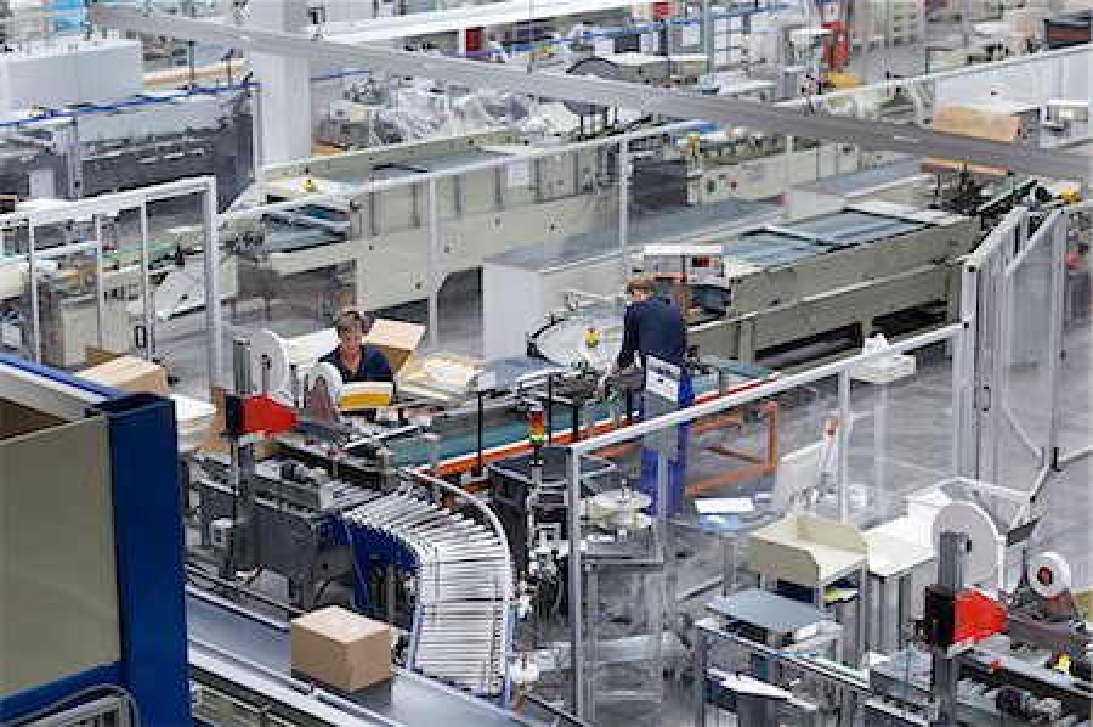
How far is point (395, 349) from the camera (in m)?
12.948
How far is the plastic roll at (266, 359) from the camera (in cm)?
1057.9
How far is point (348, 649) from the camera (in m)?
8.347
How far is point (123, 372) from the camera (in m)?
11.754
